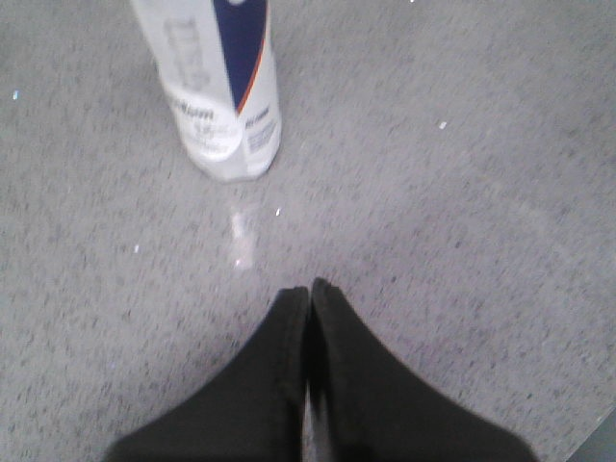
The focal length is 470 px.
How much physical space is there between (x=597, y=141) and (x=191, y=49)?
1.124 ft

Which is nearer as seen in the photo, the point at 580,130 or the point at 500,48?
the point at 580,130

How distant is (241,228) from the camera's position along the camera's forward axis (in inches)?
13.54

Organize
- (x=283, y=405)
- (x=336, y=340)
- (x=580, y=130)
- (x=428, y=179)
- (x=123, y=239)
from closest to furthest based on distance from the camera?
(x=283, y=405)
(x=336, y=340)
(x=123, y=239)
(x=428, y=179)
(x=580, y=130)

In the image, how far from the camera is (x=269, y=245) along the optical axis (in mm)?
339

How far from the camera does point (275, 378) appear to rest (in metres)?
0.074

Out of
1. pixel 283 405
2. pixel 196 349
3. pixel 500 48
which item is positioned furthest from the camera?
pixel 500 48

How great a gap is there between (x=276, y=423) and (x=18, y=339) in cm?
30.2

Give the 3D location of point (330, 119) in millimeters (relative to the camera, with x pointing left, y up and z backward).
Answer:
(-18, 76, -397)

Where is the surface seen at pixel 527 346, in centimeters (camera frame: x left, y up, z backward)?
(-14.4, -9.0, -31.3)

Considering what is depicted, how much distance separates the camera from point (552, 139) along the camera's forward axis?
0.400 m

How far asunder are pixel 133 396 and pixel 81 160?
0.599 ft

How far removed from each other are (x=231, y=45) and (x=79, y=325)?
0.201 metres

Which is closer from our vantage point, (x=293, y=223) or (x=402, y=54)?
(x=293, y=223)

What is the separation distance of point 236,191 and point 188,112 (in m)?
0.085

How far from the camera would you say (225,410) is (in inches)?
2.56

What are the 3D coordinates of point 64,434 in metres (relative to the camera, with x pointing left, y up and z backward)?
(0.141, -0.130, -0.274)

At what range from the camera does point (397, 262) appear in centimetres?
33.7

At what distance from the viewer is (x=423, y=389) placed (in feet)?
0.234

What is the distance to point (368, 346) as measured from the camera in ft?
0.283

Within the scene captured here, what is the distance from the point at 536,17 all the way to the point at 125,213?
42.9cm

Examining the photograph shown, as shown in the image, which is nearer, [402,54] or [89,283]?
[89,283]

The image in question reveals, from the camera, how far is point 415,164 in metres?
0.379
